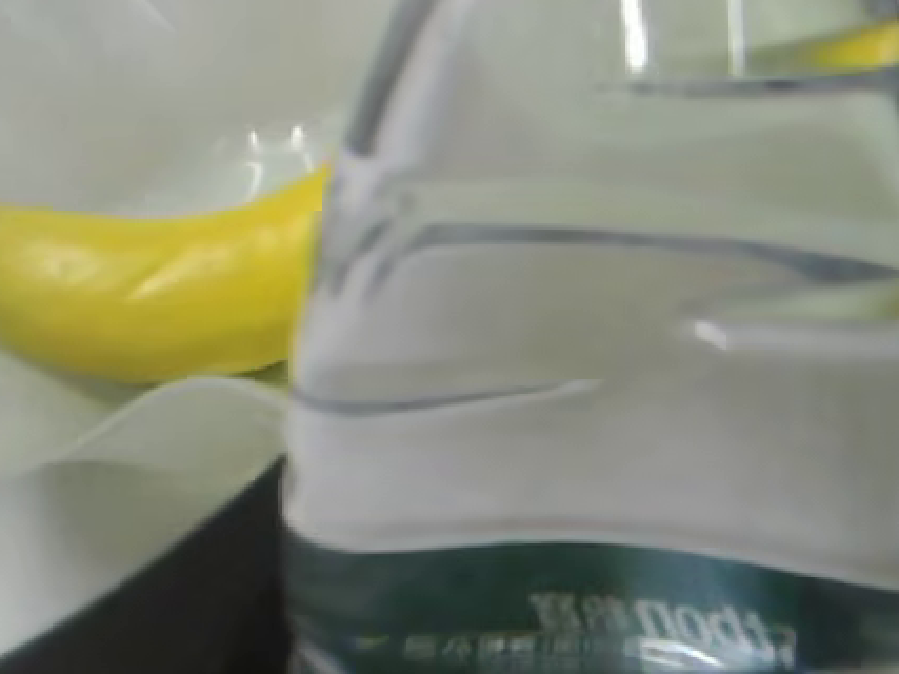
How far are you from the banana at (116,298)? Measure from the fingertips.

Around 132mm, I'd say.

